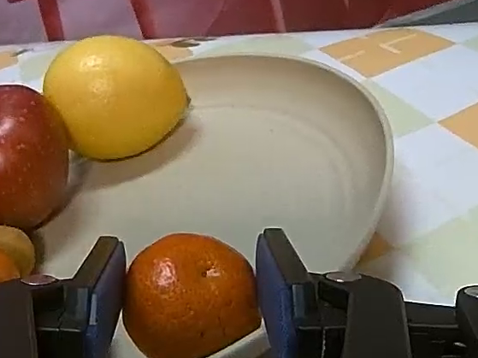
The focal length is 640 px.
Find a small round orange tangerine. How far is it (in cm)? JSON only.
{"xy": [191, 296], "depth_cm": 13.4}
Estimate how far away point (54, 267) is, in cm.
24.0
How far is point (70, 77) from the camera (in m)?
0.277
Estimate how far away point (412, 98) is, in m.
0.278
